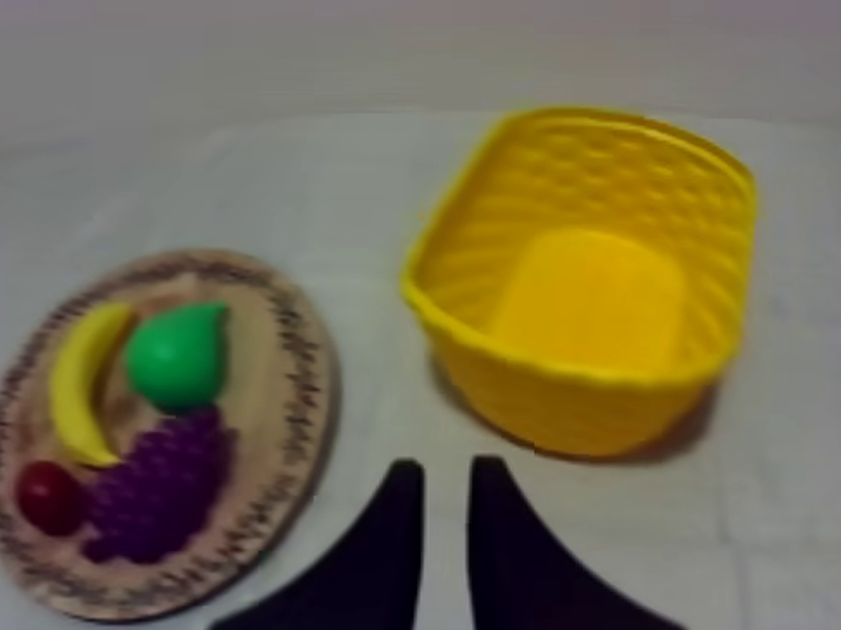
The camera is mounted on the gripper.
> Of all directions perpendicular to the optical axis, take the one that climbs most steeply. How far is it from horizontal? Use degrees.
40°
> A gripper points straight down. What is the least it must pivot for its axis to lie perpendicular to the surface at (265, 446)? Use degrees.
8°
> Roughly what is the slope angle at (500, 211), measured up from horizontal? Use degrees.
74°
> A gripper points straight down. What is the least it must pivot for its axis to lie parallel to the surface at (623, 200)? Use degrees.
10°
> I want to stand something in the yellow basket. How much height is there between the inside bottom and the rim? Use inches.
4 inches
